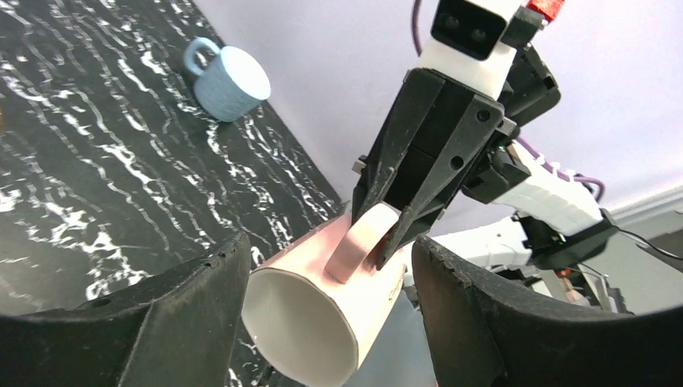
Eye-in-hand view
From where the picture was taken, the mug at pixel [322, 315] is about 18.7 cm away.
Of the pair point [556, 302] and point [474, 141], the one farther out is point [474, 141].
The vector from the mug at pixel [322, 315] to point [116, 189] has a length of 32.0 cm.
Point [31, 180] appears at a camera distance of 32.4 cm.
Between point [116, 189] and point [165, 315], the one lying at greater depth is point [116, 189].
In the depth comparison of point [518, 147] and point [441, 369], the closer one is point [441, 369].
